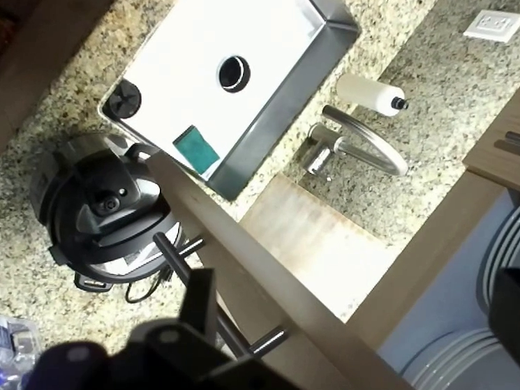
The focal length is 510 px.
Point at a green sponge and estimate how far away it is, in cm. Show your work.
Pixel: (190, 144)
Endpoints: (182, 133), (210, 166)
Apparent size = sqrt((210 - 182)^2 + (166 - 133)^2) = 43 px
Physical size: about 11.0 cm
Distance = focal length * physical size / apparent size = 510 * 11.0 / 43 = 130.5 cm
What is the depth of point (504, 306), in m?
0.15
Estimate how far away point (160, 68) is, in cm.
115.9
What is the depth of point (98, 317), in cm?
117.8
